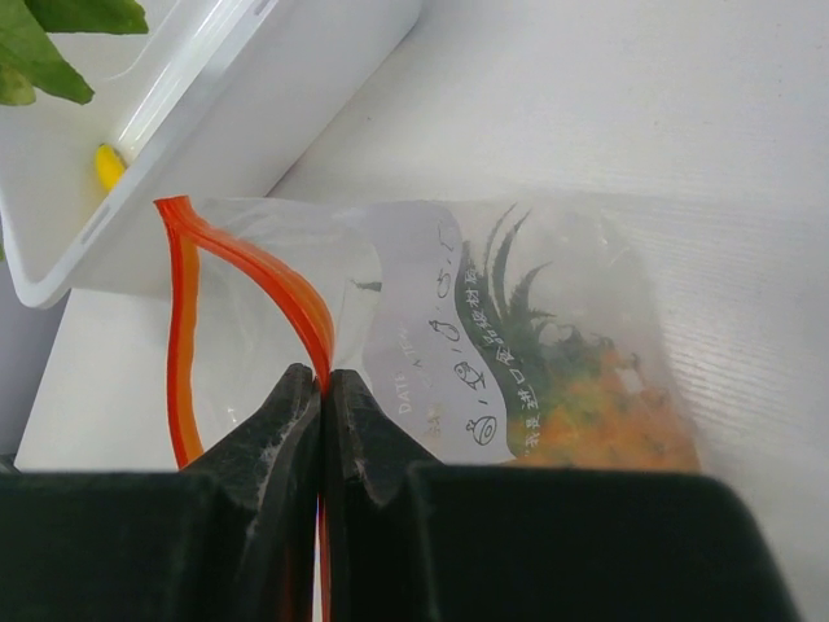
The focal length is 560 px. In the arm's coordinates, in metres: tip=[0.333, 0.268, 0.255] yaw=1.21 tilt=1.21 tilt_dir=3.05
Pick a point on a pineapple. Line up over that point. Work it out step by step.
Pineapple: pixel (590, 421)
Where the gripper would land: (539, 419)
Error right in the picture ≈ 0.024 m
Error up in the picture ≈ -0.002 m
Picture right, in the arm's axes = (cos(yaw), sin(yaw)) = (cos(1.21), sin(1.21)) = (0.353, 0.936)
Picture up, in the arm's axes = (-sin(yaw), cos(yaw)) = (-0.936, 0.353)
Move = error right × picture right + error up × picture up = 0.024 × (0.353, 0.936) + (-0.002) × (-0.936, 0.353) = (0.010, 0.022) m
Target = tip + move = (0.333, 0.268) + (0.010, 0.022) = (0.343, 0.290) m
Distance to move = √(0.010² + 0.022²) = 0.024 m
Lined up before the move (within 0.02 m)? 0.024 ≥ 0.02, so no
